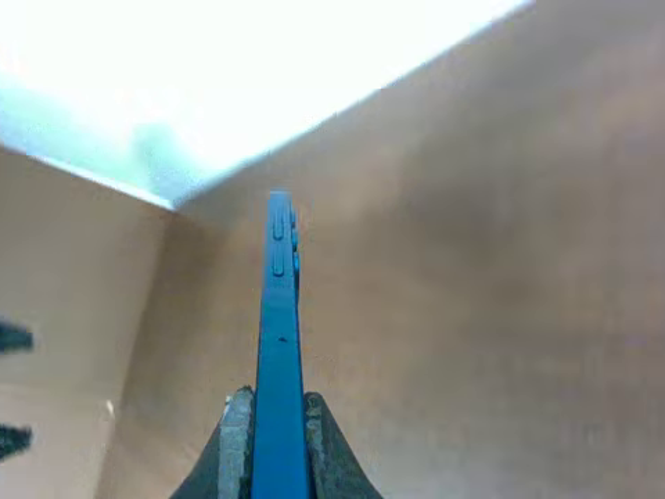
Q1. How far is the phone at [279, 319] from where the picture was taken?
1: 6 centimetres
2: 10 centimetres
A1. 2

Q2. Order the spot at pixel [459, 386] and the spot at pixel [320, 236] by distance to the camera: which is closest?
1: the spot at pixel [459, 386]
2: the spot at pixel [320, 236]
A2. 1

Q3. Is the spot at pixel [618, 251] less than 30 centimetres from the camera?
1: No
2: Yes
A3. 2

